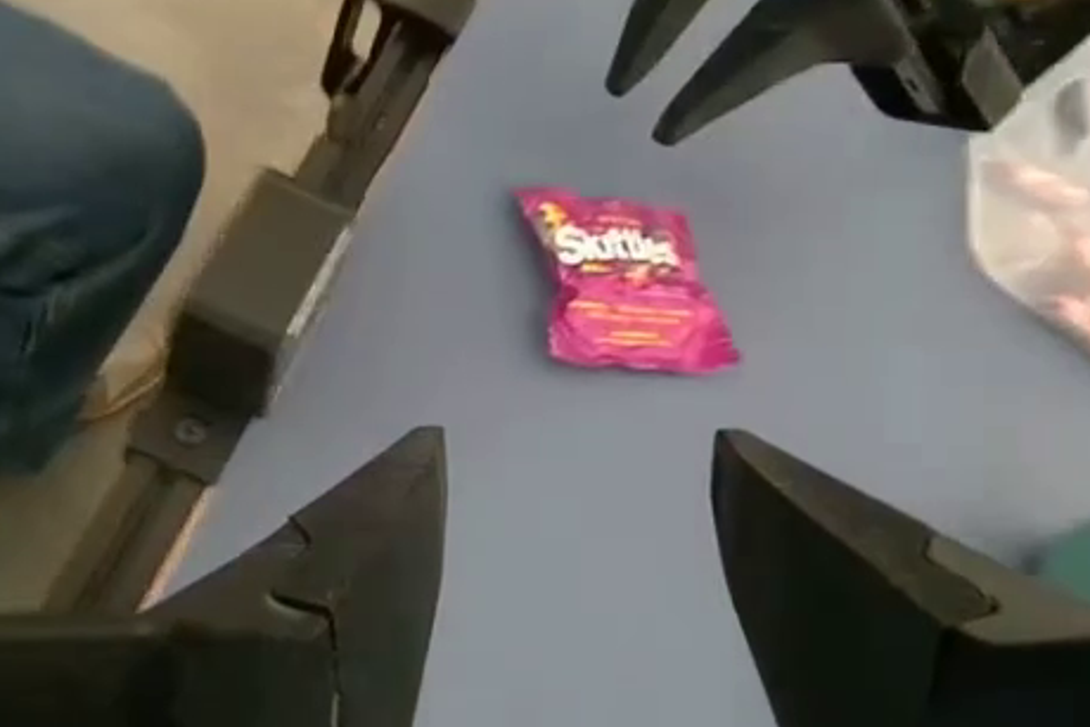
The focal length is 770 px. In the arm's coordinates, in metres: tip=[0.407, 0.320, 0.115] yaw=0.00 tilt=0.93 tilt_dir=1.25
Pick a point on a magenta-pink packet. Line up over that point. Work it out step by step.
Magenta-pink packet: at (638, 320)
Going straight down, the gripper lands at: (384, 586)
Gap right in the picture ≈ 0.081 m
Gap up in the picture ≈ 0.093 m
Picture right, in the arm's axes = (cos(yaw), sin(yaw)) = (cos(0.00), sin(0.00)) = (1.000, 0.000)
Picture up, in the arm's axes = (-sin(yaw), cos(yaw)) = (0.000, 1.000)
Move = gap right × picture right + gap up × picture up = 0.081 × (1.000, 0.000) + 0.093 × (0.000, 1.000) = (0.081, 0.093) m
Goal = tip + move = (0.407, 0.320) + (0.081, 0.093) = (0.488, 0.413) m
Distance to move = √(0.081² + 0.093²) = 0.123 m
Lined up before moving (within 0.02 m)? 0.123 ≥ 0.02, so no
